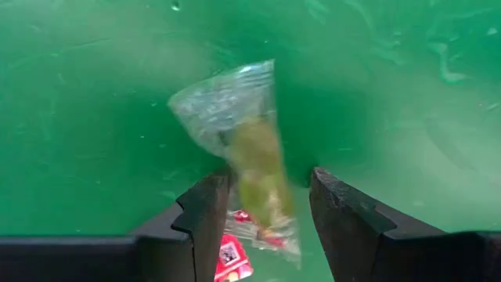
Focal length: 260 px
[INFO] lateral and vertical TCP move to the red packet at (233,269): left: 1.7 cm, down: 3.2 cm
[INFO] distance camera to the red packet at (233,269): 10.6 cm
